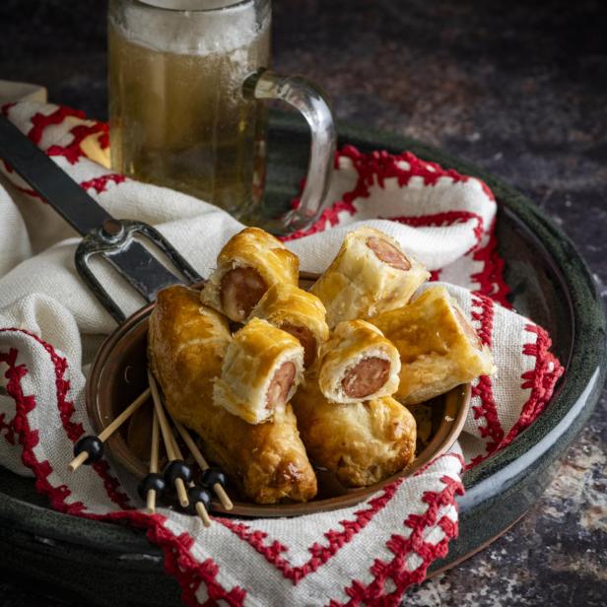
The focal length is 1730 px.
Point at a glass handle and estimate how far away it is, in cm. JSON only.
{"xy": [318, 142], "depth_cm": 90.8}
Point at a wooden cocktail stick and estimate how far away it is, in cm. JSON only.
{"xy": [167, 438], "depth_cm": 73.5}
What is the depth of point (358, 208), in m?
0.966
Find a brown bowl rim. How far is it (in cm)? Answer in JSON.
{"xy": [251, 508], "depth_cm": 70.1}
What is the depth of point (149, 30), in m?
0.881
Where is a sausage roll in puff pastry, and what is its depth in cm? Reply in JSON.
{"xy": [218, 428], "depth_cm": 72.2}
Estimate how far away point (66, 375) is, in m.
0.786
